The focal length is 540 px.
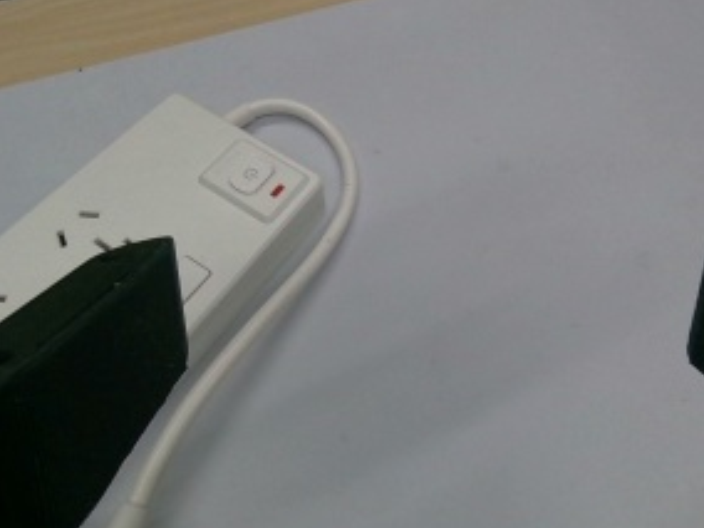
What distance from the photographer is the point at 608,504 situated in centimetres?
19.4

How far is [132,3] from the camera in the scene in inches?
13.01

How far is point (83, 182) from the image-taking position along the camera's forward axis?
22.8cm

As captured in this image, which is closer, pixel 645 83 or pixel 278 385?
pixel 278 385

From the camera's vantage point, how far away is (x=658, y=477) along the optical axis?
0.198 metres

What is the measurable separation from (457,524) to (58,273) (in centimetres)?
17.3

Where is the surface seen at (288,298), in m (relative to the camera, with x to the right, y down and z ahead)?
(-0.025, 0.014, 0.218)

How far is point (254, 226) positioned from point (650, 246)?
18.3 centimetres

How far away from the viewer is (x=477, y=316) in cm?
22.7

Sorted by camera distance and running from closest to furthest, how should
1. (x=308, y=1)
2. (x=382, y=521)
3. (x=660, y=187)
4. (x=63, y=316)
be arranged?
(x=63, y=316)
(x=382, y=521)
(x=660, y=187)
(x=308, y=1)

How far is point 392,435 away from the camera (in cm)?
20.6

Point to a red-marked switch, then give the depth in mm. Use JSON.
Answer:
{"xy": [254, 184], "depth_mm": 225}

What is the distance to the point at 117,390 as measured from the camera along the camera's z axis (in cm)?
7.8

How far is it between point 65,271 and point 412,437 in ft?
0.473

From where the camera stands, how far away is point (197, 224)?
0.219 metres

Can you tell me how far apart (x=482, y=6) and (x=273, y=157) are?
7.01 inches

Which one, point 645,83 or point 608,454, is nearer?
point 608,454

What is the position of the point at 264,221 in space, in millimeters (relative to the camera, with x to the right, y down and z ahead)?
(-35, -17, 220)
